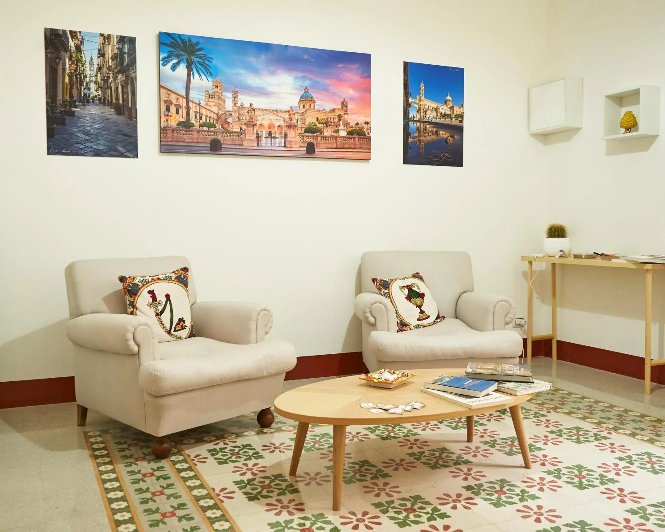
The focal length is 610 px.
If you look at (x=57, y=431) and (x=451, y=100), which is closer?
(x=57, y=431)

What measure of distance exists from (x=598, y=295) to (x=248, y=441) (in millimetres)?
2963

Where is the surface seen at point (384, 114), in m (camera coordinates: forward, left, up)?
(4.53, -0.38, 1.12)

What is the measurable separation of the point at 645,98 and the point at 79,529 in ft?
13.2

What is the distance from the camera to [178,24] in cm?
393

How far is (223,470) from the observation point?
264 centimetres

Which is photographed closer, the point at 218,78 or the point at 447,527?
the point at 447,527

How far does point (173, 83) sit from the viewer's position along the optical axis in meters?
3.93

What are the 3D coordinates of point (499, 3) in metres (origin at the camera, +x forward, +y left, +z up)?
(4.86, -1.33, 2.08)

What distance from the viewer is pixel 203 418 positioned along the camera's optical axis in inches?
113

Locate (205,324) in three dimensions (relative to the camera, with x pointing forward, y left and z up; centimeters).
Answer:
(350, 72, -33)

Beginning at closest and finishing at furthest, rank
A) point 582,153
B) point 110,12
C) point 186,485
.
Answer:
point 186,485, point 110,12, point 582,153

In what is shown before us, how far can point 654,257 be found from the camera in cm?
380

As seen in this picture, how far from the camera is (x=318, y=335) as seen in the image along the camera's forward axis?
4383mm

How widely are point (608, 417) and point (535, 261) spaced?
159cm

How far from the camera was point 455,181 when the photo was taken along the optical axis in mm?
4773

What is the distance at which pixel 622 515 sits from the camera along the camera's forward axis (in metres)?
2.18

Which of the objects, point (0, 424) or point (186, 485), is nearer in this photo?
point (186, 485)

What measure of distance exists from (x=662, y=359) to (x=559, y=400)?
865mm

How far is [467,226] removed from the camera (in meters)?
4.83

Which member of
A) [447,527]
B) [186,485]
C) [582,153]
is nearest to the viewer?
[447,527]

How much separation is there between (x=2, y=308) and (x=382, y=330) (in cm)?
225

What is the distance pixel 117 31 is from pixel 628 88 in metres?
3.35
